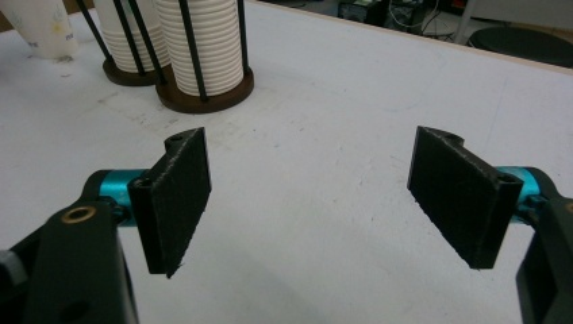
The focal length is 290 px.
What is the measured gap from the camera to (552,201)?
0.07 meters

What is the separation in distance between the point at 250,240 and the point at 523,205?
0.15 meters

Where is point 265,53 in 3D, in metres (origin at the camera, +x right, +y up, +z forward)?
(-0.028, 0.148, 0.399)

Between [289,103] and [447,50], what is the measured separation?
253 mm

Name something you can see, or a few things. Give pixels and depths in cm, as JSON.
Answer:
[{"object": "single cup", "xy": [43, 26], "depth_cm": 37.2}, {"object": "holder", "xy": [203, 97], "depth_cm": 29.0}]

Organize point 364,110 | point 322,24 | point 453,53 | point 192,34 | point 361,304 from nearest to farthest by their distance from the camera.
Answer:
point 361,304 → point 192,34 → point 364,110 → point 453,53 → point 322,24

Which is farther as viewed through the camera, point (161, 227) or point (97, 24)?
point (97, 24)

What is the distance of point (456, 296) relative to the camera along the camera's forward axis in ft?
0.54

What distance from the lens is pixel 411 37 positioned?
436 mm

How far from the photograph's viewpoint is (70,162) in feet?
0.81

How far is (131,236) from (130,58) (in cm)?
22.6

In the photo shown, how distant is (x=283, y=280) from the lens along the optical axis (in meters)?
0.17

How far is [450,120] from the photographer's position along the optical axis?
0.28m

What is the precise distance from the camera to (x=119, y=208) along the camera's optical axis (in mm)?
77

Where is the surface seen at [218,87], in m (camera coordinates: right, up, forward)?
(-0.069, 0.075, 0.297)

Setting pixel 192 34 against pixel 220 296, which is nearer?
pixel 220 296

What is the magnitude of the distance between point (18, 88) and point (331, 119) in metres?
0.36

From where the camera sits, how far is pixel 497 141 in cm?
26.2
